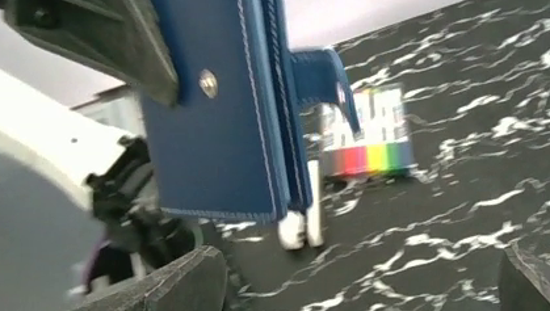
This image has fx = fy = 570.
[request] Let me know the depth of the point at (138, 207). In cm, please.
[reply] 51.2
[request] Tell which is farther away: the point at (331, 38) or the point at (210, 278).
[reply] point at (331, 38)
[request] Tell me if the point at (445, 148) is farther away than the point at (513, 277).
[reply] yes
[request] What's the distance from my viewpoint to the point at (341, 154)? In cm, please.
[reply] 65.5
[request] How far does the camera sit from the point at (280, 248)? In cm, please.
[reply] 60.4
